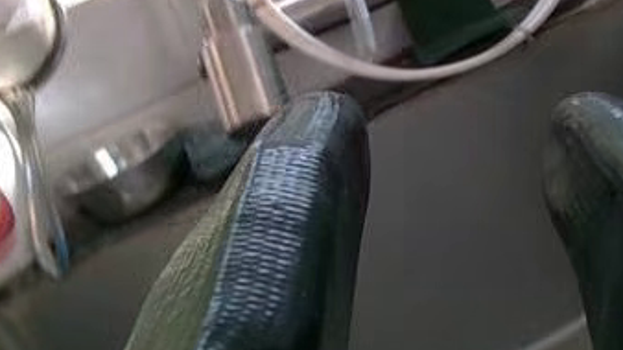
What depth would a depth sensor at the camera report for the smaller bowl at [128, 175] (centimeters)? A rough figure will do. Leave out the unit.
45
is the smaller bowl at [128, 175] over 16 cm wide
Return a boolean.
false
